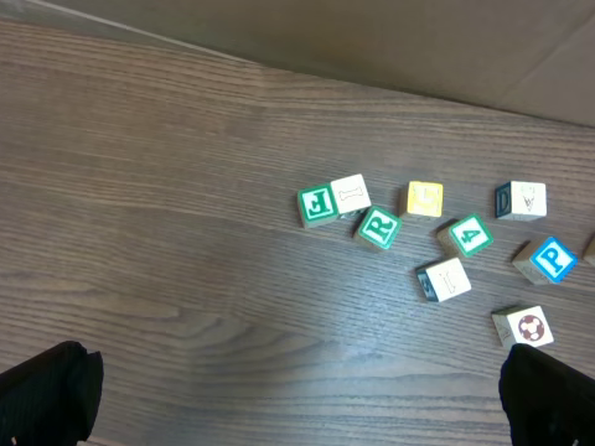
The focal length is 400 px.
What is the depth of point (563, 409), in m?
0.068
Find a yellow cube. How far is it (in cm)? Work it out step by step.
Location: (422, 193)
Edge pixels: (402, 199), (441, 199)
Apparent span = 441 - 402 = 39 px
Physical span: about 3.5 cm
Depth = focal length * physical span / apparent span = 400 * 3.5 / 39 = 35.9 cm
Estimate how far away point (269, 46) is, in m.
0.401
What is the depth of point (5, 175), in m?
0.397
